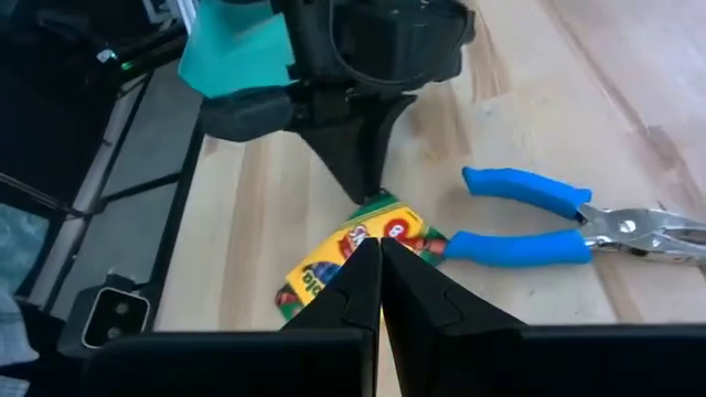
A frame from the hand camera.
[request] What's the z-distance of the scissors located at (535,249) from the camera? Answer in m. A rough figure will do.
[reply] 0.20m
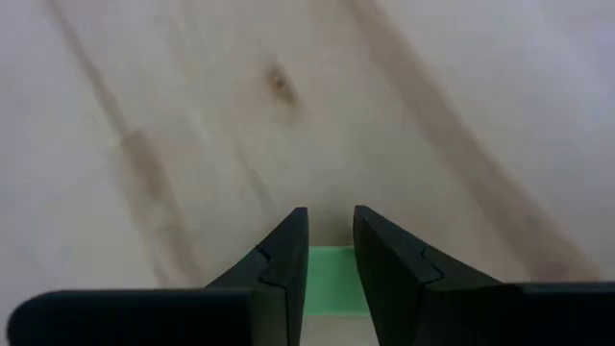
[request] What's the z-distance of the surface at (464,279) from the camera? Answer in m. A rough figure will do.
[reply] 0.06m
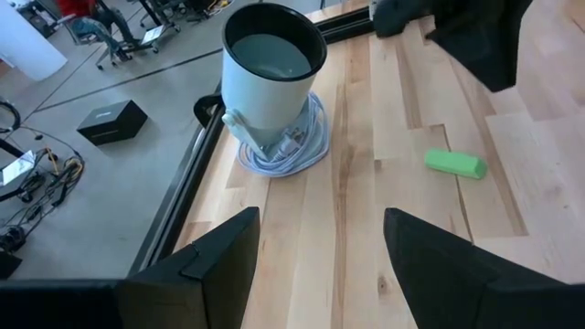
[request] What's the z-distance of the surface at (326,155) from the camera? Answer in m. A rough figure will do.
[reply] 0.41m
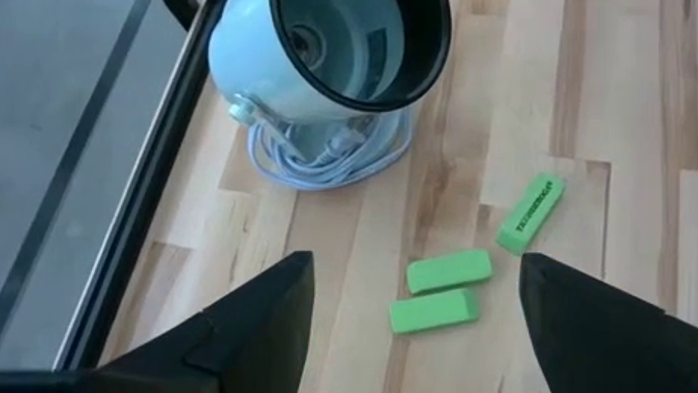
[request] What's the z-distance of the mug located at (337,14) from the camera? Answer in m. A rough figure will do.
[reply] 0.35m
